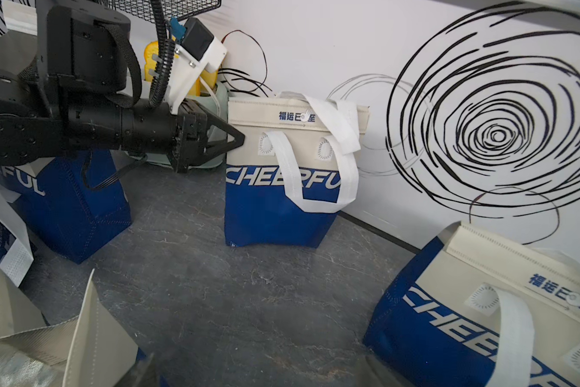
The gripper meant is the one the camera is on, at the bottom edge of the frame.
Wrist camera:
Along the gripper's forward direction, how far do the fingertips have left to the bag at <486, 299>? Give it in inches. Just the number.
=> 6.1
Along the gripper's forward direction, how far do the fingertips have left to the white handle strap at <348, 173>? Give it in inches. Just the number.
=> 13.5
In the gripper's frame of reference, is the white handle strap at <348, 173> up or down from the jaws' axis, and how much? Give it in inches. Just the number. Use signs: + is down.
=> +2.5
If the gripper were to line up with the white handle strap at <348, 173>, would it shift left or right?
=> right
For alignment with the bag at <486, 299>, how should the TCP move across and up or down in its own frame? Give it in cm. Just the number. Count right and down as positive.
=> +22.5, +11.5
